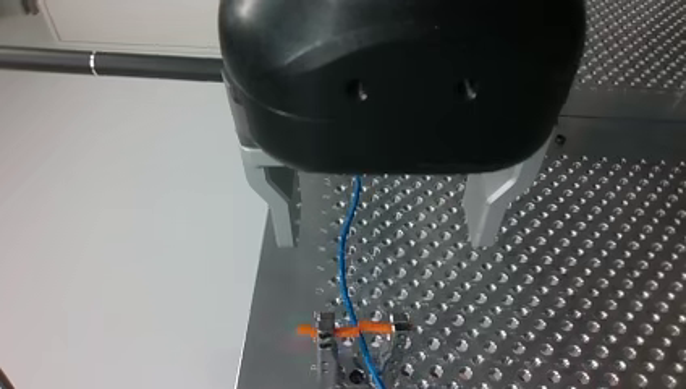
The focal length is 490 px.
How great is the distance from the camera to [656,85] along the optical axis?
0.590 m

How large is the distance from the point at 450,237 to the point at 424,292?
0.199 feet

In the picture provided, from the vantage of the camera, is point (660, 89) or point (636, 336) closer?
point (636, 336)

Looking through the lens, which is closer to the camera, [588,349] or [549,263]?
[588,349]

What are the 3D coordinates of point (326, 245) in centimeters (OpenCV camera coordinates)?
(-1.9, 2.9, 40.4)

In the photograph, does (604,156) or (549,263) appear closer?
(549,263)

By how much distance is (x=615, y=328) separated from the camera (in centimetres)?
37.0

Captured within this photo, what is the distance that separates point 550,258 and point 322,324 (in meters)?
0.292

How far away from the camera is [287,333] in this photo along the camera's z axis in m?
0.349

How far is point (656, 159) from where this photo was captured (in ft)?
1.630

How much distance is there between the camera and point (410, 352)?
0.344m

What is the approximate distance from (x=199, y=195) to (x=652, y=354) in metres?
0.417

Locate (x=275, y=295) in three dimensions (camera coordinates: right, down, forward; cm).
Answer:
(-5.5, 6.5, 37.0)

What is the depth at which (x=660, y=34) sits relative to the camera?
675 millimetres

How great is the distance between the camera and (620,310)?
0.375m

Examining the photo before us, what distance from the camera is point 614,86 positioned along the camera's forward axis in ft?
1.911

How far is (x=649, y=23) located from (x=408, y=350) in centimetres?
63.4
